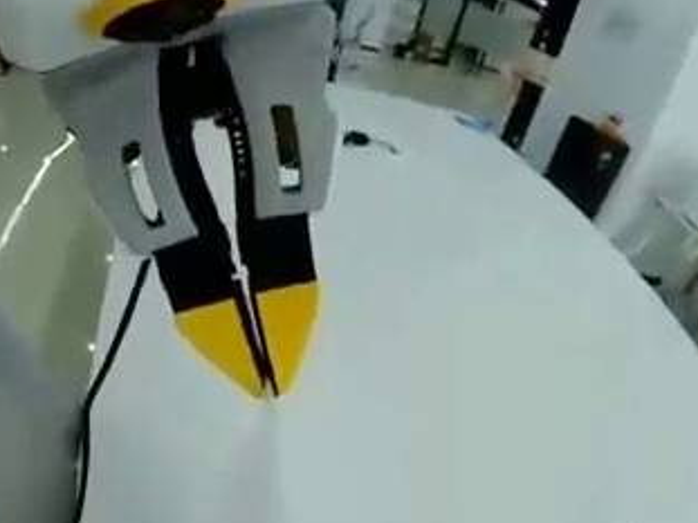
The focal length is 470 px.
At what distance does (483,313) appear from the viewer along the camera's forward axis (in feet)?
2.300

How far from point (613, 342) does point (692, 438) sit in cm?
23.1

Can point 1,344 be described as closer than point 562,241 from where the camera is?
Yes

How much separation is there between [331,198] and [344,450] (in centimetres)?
52.5

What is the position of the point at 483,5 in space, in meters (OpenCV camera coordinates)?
(1.781, -3.429, 5.418)

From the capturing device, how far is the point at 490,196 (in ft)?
3.711

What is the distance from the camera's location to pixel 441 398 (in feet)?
1.737

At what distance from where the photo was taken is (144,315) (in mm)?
506

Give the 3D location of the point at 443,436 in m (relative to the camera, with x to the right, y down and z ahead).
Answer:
(0.105, 0.185, 0.482)

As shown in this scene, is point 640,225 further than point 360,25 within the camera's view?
No

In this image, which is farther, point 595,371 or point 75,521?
point 595,371

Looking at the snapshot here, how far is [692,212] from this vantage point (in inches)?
81.95

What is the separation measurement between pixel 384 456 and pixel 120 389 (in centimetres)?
27.4

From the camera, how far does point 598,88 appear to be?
2.584 metres

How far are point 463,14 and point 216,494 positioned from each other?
6.568 m

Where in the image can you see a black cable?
(84, 436)

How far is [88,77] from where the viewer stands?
0.348 ft

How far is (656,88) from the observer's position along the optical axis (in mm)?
2169
